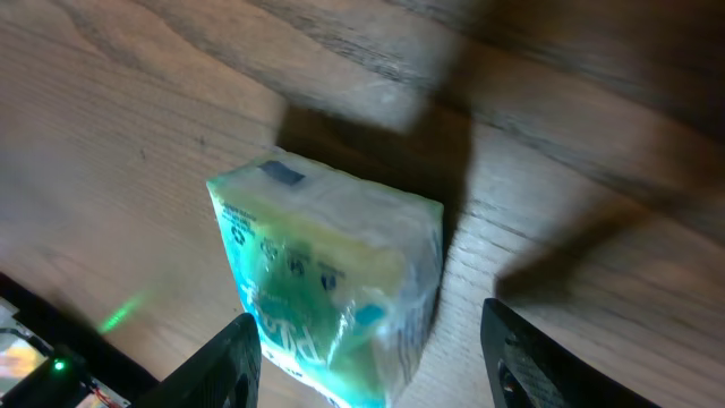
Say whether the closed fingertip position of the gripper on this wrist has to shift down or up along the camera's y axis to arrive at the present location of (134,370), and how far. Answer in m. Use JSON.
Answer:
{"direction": "down", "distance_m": 0.152}

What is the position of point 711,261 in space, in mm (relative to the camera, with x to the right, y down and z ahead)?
(65, 11, 67)

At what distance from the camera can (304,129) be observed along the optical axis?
94 millimetres

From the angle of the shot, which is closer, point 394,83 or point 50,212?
point 394,83

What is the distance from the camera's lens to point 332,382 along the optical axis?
0.298 feet

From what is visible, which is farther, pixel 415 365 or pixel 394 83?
pixel 415 365

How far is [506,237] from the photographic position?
0.085 metres

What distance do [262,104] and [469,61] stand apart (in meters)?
0.054

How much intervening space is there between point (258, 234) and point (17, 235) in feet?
1.147

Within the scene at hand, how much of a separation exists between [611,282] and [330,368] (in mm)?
66

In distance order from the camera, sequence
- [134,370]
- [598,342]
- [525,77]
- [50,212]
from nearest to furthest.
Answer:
[525,77], [598,342], [50,212], [134,370]

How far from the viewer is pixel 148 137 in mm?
129

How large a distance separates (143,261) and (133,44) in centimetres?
13.9

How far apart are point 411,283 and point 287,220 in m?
0.030

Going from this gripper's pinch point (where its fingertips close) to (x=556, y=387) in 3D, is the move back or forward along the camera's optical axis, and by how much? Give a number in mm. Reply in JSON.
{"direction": "back", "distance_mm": 35}

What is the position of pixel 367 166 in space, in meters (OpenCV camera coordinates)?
(0.002, -0.009, 0.091)

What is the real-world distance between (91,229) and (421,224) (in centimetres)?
21.6

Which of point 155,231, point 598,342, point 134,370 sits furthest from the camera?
point 134,370

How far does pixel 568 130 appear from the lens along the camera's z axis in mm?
65

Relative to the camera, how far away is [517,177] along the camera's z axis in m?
0.075

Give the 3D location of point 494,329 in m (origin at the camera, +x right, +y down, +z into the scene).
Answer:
(0.031, 0.030, 0.085)

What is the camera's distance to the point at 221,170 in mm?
120

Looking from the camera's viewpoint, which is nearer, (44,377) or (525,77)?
(525,77)

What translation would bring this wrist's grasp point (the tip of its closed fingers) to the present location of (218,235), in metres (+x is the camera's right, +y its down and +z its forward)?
(-0.056, -0.022, 0.052)

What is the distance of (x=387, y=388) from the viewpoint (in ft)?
0.305

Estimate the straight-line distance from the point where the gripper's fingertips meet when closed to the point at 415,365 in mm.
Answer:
23

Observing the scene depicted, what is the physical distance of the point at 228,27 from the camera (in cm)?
8.7
